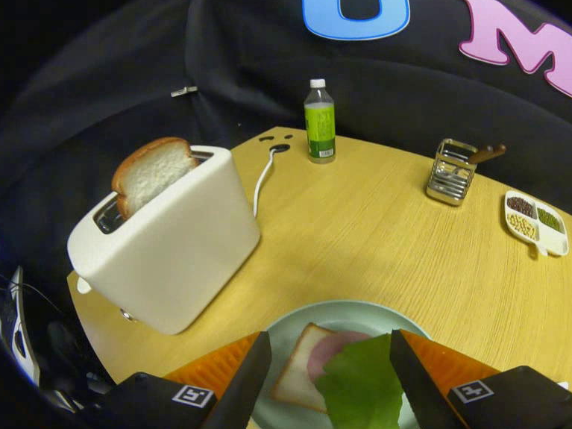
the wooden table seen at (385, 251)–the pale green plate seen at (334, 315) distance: 144 millimeters
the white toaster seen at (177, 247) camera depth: 229 millimeters
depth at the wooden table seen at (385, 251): 322 millimeters
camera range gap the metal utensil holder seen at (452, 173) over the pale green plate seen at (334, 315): 121 millimeters
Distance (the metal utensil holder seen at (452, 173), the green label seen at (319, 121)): 287 millimeters
